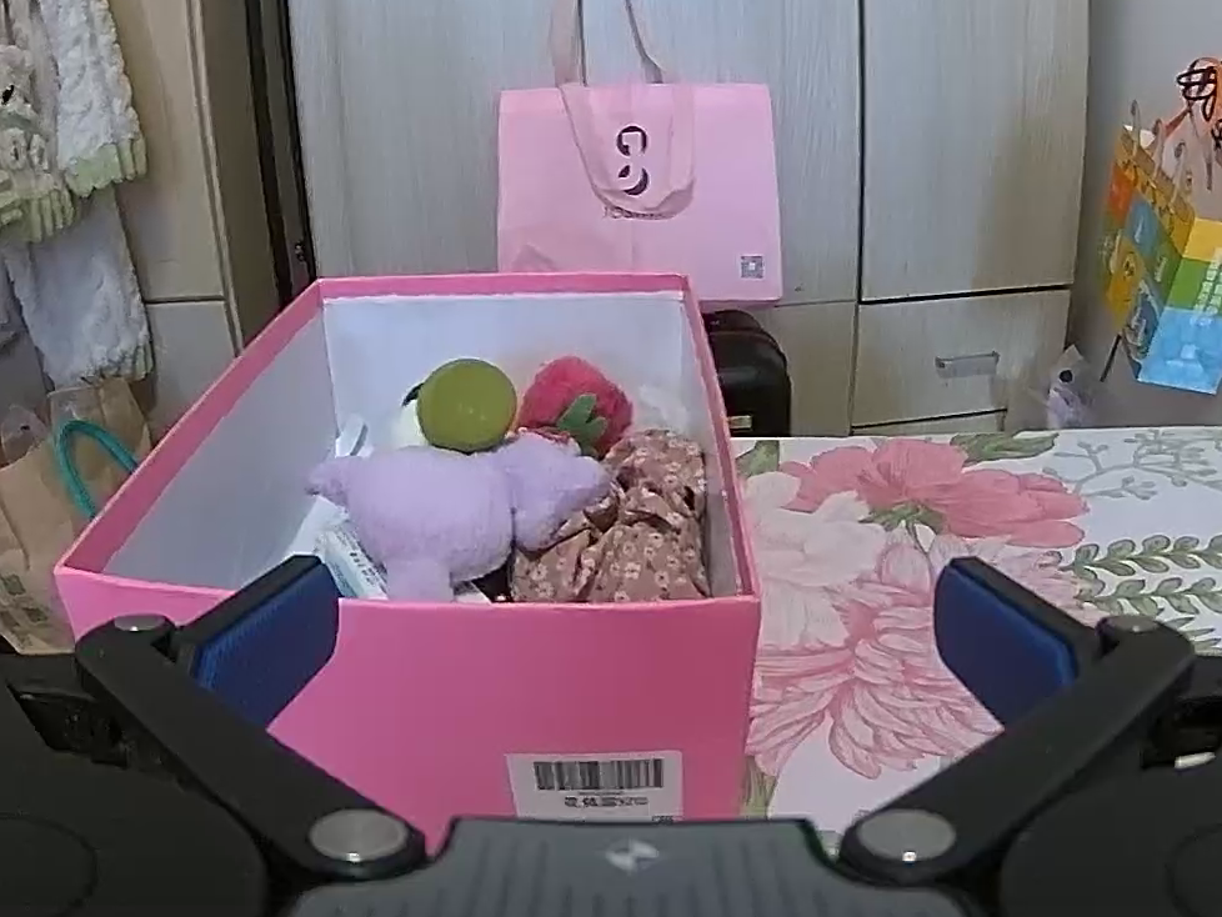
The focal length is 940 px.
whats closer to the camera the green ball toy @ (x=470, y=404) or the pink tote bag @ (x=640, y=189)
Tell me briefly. That's the green ball toy.
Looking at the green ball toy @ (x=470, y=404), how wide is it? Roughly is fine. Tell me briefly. Around 4cm across.
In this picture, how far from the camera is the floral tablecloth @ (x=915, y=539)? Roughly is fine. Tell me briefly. 43cm from the camera.
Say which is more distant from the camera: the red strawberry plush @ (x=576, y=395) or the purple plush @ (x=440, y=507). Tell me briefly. The red strawberry plush is more distant.
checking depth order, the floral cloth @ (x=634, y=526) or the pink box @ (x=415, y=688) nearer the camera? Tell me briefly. The pink box, it seems.
